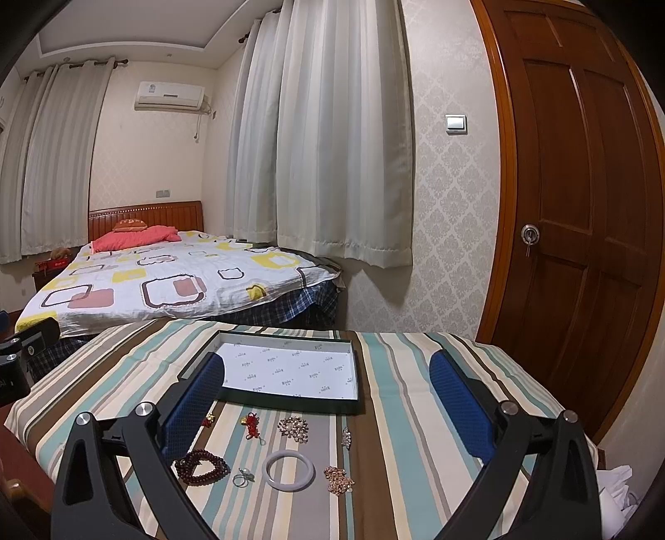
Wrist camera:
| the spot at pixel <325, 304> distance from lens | 1.31 meters |
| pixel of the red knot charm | <252, 424> |
